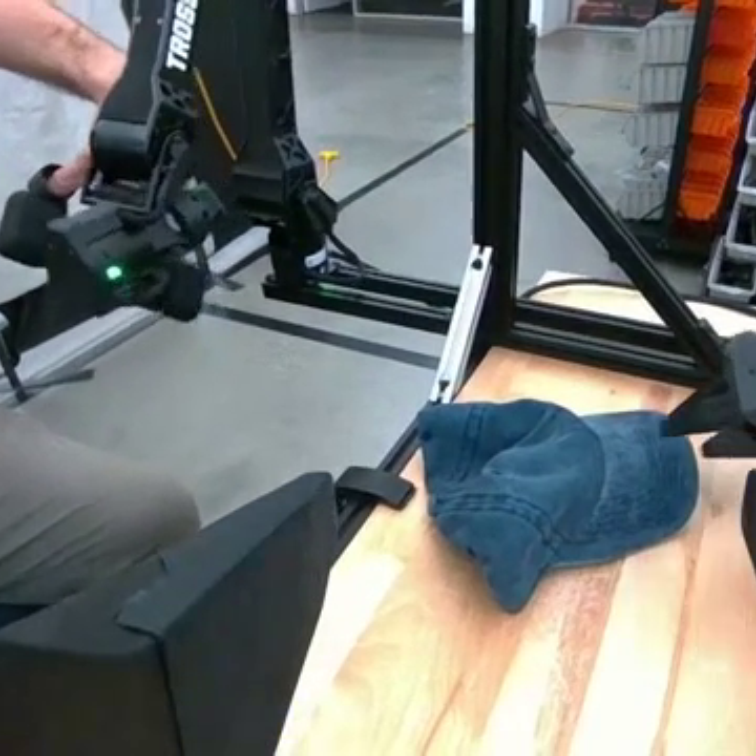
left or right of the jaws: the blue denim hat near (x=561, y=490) Right, I think.
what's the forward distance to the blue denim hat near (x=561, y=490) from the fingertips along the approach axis Roughly 303 mm ahead of the tips.
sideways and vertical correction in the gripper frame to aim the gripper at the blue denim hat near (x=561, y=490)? It's 51 mm to the right and 170 mm down in the gripper's frame.
